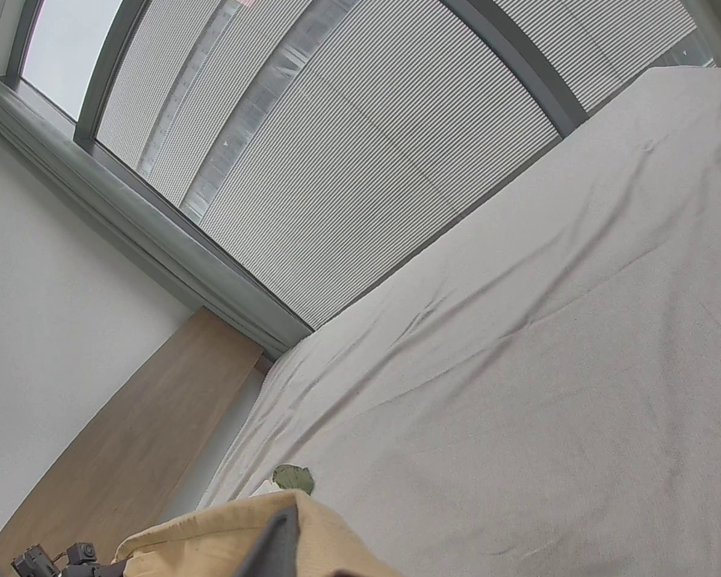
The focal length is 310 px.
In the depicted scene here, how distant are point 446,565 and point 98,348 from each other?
4.456 ft

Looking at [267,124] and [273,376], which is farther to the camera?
[273,376]

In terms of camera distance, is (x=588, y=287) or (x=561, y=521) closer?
(x=561, y=521)

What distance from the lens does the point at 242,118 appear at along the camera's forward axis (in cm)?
114.5

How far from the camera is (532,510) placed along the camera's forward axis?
242 millimetres

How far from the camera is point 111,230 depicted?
1234 mm

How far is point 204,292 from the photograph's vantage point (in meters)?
1.341

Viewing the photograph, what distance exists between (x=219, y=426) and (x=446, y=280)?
106.0 cm

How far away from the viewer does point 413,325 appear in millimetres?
740

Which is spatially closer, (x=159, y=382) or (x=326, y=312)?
(x=159, y=382)

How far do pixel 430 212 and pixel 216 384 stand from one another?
1.121m

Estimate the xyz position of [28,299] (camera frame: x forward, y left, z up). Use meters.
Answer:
(0.829, 1.322, 0.022)

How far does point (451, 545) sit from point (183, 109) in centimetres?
161.5

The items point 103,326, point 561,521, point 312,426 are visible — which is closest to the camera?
point 561,521

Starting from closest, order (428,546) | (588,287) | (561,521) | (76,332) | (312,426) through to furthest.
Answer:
(561,521) < (428,546) < (588,287) < (312,426) < (76,332)

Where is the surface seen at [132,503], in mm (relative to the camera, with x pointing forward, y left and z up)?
(670, 715, -671)

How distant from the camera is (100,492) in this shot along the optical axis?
0.623m

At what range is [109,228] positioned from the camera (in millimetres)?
1236

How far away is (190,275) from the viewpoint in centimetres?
130.6

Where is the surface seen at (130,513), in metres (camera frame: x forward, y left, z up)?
(0.645, 0.711, -0.694)

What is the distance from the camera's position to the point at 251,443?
903mm

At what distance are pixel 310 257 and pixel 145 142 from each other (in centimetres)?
98.2

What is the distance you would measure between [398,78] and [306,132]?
0.386m
